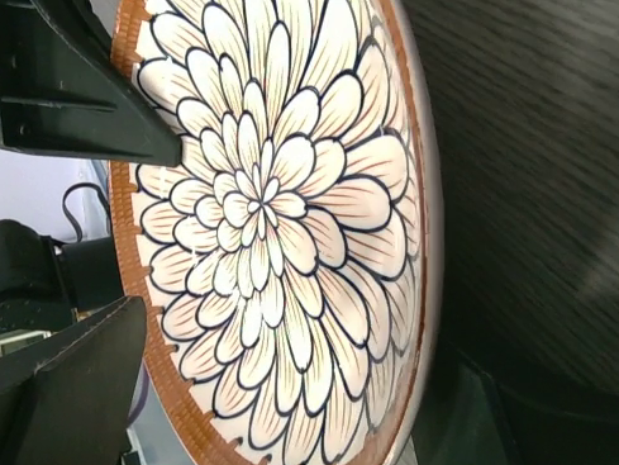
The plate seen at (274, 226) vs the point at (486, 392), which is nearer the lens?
The point at (486, 392).

